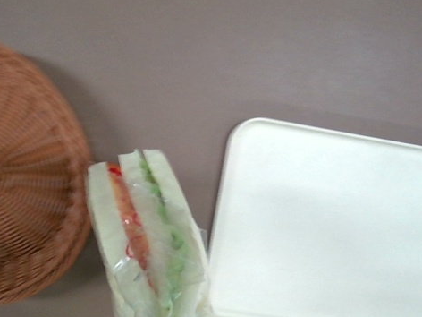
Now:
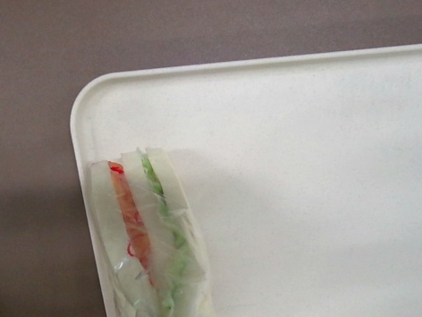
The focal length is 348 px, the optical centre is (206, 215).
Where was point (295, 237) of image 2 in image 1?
[332, 237]
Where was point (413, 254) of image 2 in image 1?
[397, 266]
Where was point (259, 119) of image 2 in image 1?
[333, 164]
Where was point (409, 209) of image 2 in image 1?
[402, 238]
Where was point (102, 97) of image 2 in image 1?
[250, 128]
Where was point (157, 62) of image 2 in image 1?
[287, 118]
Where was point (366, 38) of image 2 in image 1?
[404, 135]
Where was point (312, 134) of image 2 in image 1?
[359, 180]
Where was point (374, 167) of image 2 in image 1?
[388, 208]
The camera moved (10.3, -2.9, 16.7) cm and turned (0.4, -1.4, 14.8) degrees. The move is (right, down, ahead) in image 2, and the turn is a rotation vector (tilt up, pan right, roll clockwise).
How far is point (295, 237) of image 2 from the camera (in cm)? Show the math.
Match in image 1: (332, 237)
Lens distortion: small
With the camera's turn undone = (332, 237) rotated by (-0.4, 1.4, -14.8) degrees = (343, 205)
Parallax in x = 343 - 295 = 48 px
Pixels from centre = 343 - 206 = 137 px
Depth = (focal length * move right - pixels from centre * move ahead) / parallax = (348 * 10.3 - 137 * 16.7) / 48 = (3584.4 - 2287.9) / 48 = 1296.5 / 48 = 27.0 cm
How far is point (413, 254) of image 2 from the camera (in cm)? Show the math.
Match in image 1: (397, 266)
Lens distortion: small
With the camera's turn undone = (397, 266) rotated by (-0.4, 1.4, -14.8) degrees = (415, 217)
Parallax in y = 217 - 254 = -37 px
Pixels from centre = 217 - 215 = 2 px
Depth = (focal length * move down - pixels from centre * move ahead) / parallax = (348 * (-2.9) - 2 * 16.7) / (-37) = (-1009.2 - 33.4) / (-37) = -1042.6 / (-37) = 28.2 cm
